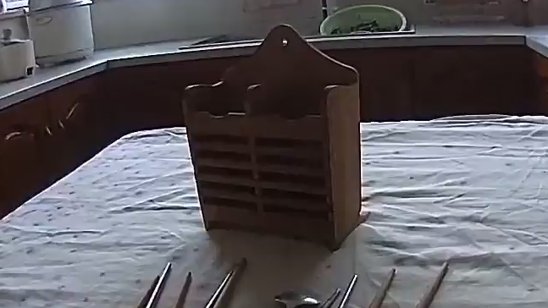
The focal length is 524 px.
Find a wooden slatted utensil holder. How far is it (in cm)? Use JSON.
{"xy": [276, 161], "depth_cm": 44.0}
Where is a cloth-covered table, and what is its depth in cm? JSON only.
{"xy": [533, 195], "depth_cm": 50.9}
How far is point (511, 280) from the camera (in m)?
0.373
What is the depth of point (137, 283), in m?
0.402
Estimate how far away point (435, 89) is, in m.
1.581
